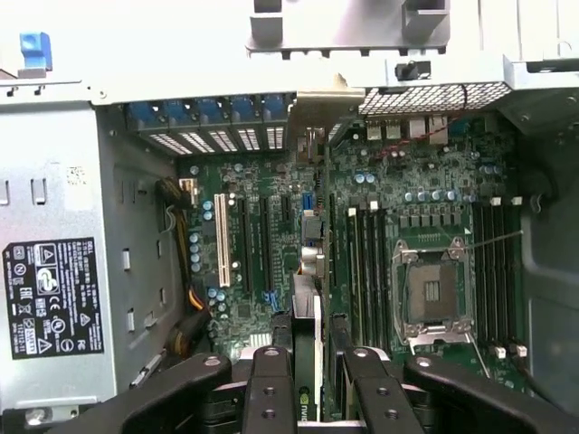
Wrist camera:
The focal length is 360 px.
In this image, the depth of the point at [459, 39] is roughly 36.2 cm.
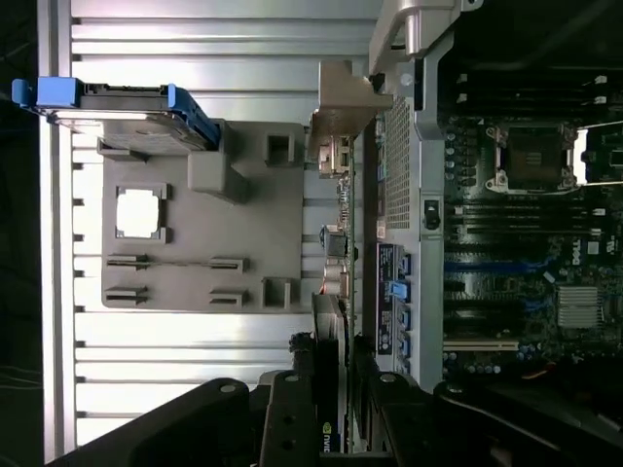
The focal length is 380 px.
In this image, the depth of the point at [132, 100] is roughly 26.7 cm.
